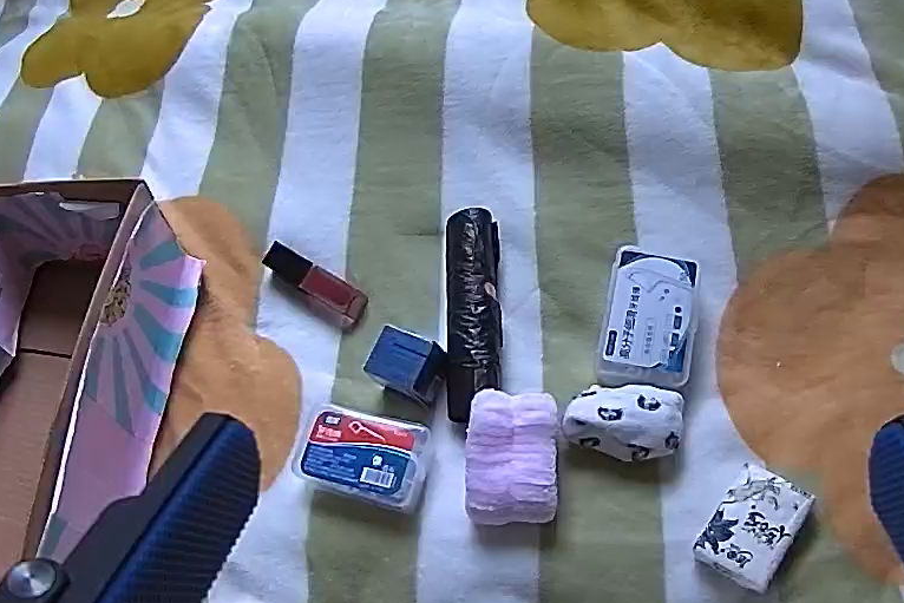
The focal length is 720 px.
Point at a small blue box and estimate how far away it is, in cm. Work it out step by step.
Position in the image: (405, 360)
Opposite edges: (373, 348), (441, 378)
Span in the image = sqrt((441 - 373)^2 + (378 - 348)^2) = 74 px
Physical span: about 4.4 cm
Depth = focal length * physical span / span in the image = 720 * 4.4 / 74 = 42.8 cm
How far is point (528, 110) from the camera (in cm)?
50.6
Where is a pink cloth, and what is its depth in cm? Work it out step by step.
Position in the image: (510, 430)
Opposite edges: (466, 457), (556, 457)
Span in the image = 556 - 466 = 90 px
Physical span: about 4.7 cm
Depth = focal length * physical span / span in the image = 720 * 4.7 / 90 = 37.6 cm
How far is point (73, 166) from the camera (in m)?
0.493
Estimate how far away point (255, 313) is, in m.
0.452
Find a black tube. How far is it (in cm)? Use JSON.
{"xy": [471, 227], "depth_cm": 46.1}
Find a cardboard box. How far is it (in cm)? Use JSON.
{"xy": [31, 387], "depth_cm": 39.8}
